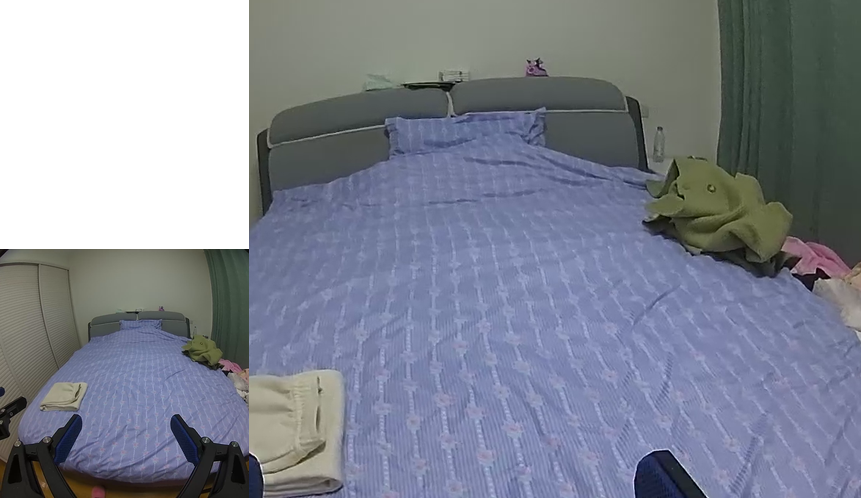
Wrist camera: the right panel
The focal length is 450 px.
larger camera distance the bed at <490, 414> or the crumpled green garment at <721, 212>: the crumpled green garment
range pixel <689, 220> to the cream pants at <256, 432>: 1.20 meters
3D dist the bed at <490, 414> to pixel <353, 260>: 0.68 meters
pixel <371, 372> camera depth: 0.73 meters
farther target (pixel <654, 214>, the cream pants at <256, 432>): pixel <654, 214>
